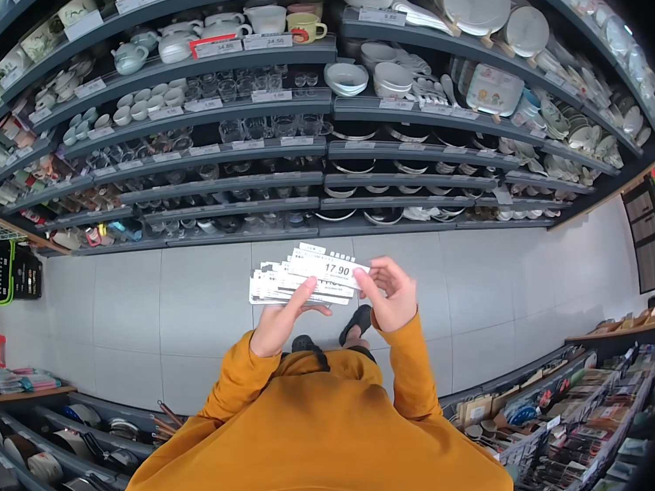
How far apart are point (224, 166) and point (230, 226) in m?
0.462

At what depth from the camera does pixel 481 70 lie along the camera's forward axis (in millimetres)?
600

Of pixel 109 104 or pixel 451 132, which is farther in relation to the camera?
pixel 451 132

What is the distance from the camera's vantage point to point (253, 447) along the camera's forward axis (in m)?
0.205

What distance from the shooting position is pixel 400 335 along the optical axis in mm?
329

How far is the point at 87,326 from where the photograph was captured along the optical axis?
130.1cm

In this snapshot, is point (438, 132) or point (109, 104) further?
point (438, 132)

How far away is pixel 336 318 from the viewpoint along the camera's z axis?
4.596 ft

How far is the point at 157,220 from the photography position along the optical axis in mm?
1183

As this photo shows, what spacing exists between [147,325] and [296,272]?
1.610m

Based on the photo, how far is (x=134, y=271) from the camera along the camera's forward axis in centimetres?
145.1

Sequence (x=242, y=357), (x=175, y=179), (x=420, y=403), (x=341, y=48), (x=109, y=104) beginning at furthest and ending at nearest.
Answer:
(x=175, y=179), (x=341, y=48), (x=109, y=104), (x=420, y=403), (x=242, y=357)

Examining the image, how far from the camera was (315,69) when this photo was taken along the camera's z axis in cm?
79.0

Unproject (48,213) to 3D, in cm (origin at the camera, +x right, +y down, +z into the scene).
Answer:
(-157.5, -21.0, 90.3)

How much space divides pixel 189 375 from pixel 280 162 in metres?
1.310

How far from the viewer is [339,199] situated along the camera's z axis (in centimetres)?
125.2

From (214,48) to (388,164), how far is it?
2.536 feet

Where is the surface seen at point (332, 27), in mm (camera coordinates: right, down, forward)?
(34, -467, 439)

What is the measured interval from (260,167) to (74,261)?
1756mm

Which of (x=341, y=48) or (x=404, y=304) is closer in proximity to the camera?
(x=404, y=304)

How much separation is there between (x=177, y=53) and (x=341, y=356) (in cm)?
80.2

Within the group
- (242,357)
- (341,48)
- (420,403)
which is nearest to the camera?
(242,357)

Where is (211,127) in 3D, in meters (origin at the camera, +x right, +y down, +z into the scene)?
(-0.389, -0.420, 0.809)
